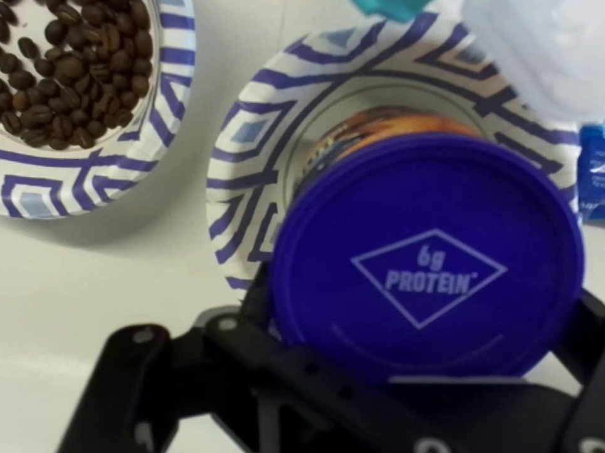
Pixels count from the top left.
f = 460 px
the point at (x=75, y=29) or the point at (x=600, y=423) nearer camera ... point at (x=600, y=423)
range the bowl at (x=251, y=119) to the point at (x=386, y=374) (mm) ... 102
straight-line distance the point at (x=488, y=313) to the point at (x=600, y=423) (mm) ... 58
